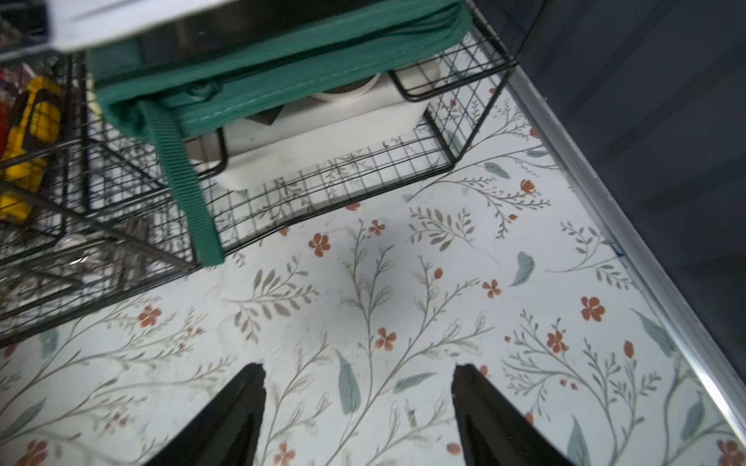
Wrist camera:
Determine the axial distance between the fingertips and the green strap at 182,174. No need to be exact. 2 in.
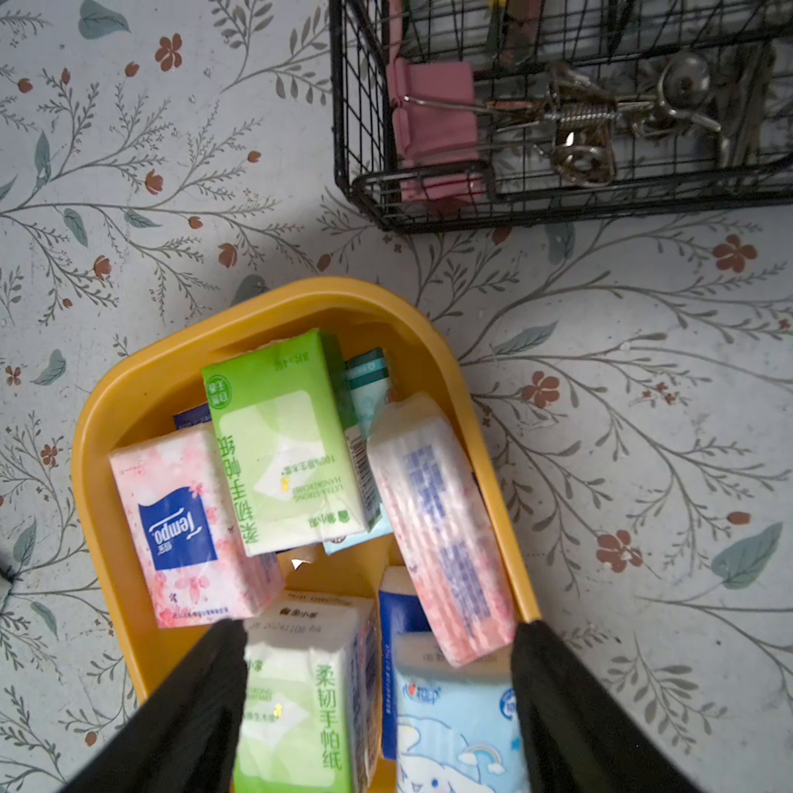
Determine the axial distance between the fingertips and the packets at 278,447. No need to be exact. 3 in.
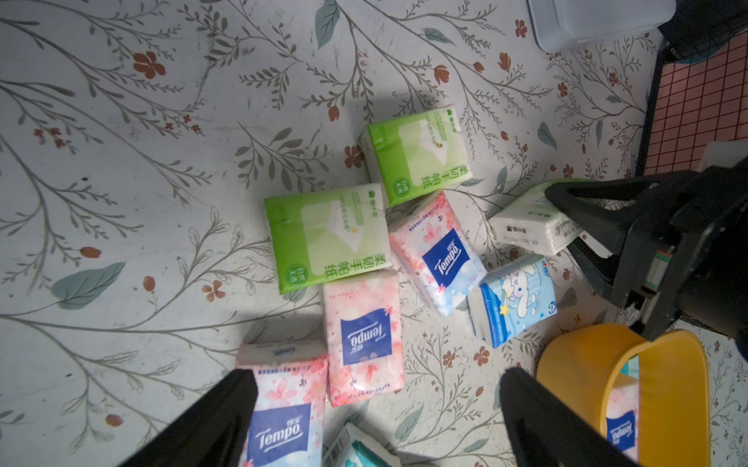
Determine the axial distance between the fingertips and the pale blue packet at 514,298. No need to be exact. 4 in.
